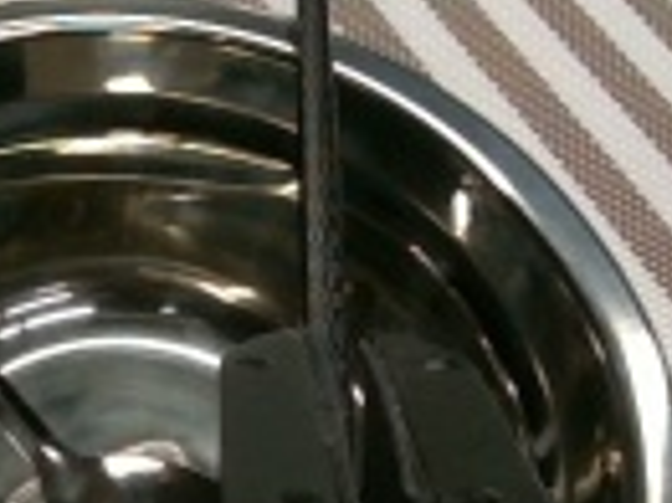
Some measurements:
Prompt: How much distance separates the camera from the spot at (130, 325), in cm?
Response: 18.5 cm from the camera.

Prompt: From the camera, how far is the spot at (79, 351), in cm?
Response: I'd estimate 18.2 cm.

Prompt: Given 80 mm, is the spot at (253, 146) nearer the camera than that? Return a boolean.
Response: False

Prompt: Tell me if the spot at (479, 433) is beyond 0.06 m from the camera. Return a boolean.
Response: True

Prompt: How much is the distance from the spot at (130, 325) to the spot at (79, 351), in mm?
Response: Roughly 10 mm in a straight line.

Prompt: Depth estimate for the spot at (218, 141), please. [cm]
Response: Roughly 17.5 cm.

